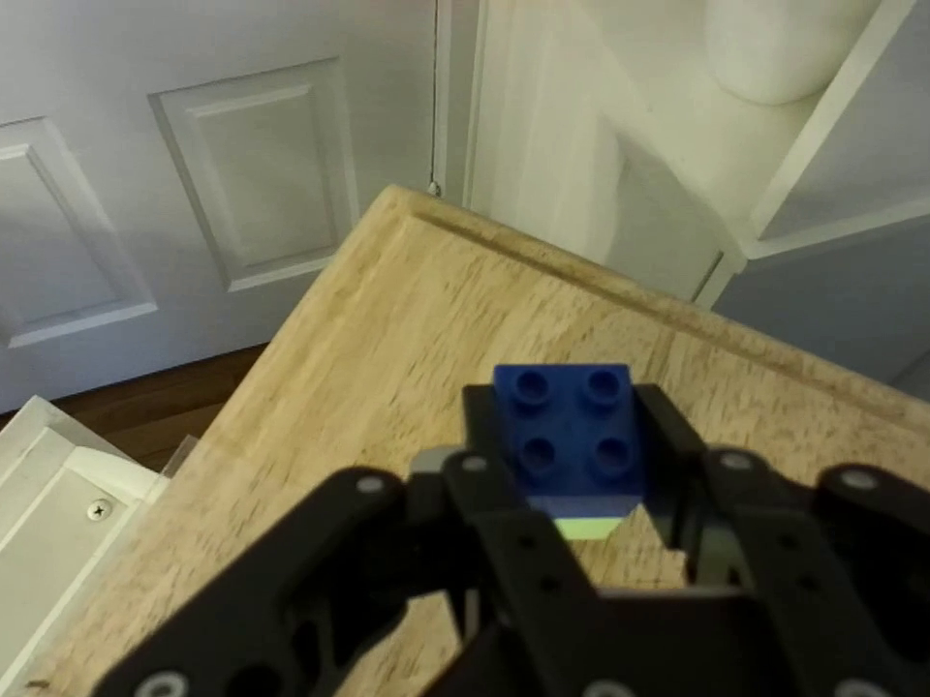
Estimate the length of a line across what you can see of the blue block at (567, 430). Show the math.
Physical size ≈ 3.4 cm
Edges: (567, 365), (569, 517)
Size in the image = sqrt((569 - 567)^2 + (517 - 365)^2) = 152 px
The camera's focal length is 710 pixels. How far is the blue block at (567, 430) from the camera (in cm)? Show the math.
Distance from the camera = focal length * physical size / size in the image = 710 * 3.4 / 152 = 15.9 cm
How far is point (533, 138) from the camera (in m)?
0.560
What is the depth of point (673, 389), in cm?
20.2
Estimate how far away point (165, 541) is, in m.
0.184
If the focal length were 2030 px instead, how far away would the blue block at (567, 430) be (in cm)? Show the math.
Distance from the camera = focal length * physical size / size in the image = 2030 * 3.4 / 152 = 45.4 cm
